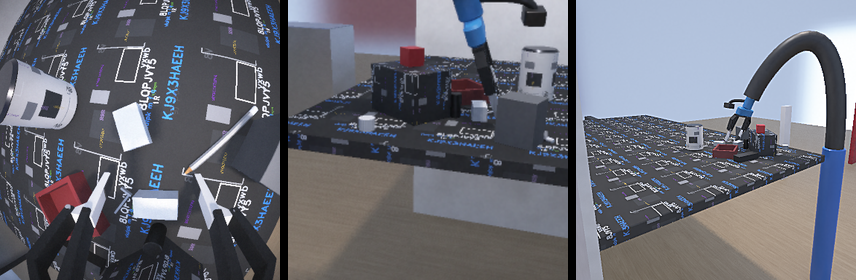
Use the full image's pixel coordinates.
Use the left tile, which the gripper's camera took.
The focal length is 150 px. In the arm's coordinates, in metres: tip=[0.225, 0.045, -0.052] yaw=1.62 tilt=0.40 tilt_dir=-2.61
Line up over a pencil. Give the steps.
Pencil: pixel (222, 141)
Going straight down, the gripper lands at: (156, 174)
Error right in the image: about 0.073 m
Error up in the image: about 0.039 m
Image right, in the arm's axes = (cos(yaw), sin(yaw)) = (cos(1.62), sin(1.62)) = (-0.049, 0.999)
Image up, in the arm's axes = (-sin(yaw), cos(yaw)) = (-0.999, -0.049)
Move = error right * image right + error up * image up = 0.073 * (-0.049, 0.999) + 0.039 * (-0.999, -0.049) = (-0.043, 0.071) m
Goal = tip + move = (0.225, 0.045) + (-0.043, 0.071) = (0.182, 0.116) m
Length of the move = sqrt((-0.043)^2 + 0.071^2) = 0.083 m
Lined up before the move (within 0.02 m)? 0.083 >= 0.02, so no
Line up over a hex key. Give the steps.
Hex key: pixel (124, 199)
Going straight down, the gripper lands at: (156, 174)
Error right in the image: about -0.040 m
Error up in the image: about -0.035 m
Image right, in the arm's axes = (cos(yaw), sin(yaw)) = (cos(1.62), sin(1.62)) = (-0.049, 0.999)
Image up, in the arm's axes = (-sin(yaw), cos(yaw)) = (-0.999, -0.049)
Move = error right * image right + error up * image up = -0.040 * (-0.049, 0.999) + (-0.035) * (-0.999, -0.049) = (0.037, -0.038) m
Goal = tip + move = (0.225, 0.045) + (0.037, -0.038) = (0.262, 0.007) m
Length of the move = sqrt(0.037^2 + (-0.038)^2) = 0.053 m
Lined up before the move (within 0.02 m)? 0.053 >= 0.02, so no
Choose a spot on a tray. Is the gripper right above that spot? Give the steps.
Tray: pixel (65, 196)
Going straight down, the gripper lands at: (156, 174)
Error right in the image: about -0.143 m
Error up in the image: about -0.052 m
Image right, in the arm's axes = (cos(yaw), sin(yaw)) = (cos(1.62), sin(1.62)) = (-0.049, 0.999)
Image up, in the arm's axes = (-sin(yaw), cos(yaw)) = (-0.999, -0.049)
Move = error right * image right + error up * image up = -0.143 * (-0.049, 0.999) + (-0.052) * (-0.999, -0.049) = (0.059, -0.140) m
Goal = tip + move = (0.225, 0.045) + (0.059, -0.140) = (0.284, -0.095) m
Length of the move = sqrt(0.059^2 + (-0.140)^2) = 0.152 m
Lined up (within 0.02 m)? 0.152 >= 0.02, so no
